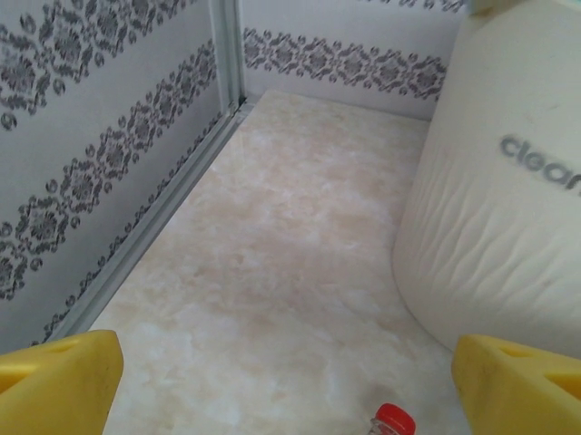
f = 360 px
- Under 10 cm from my fingertips to the bin near (508,208)?
- No.
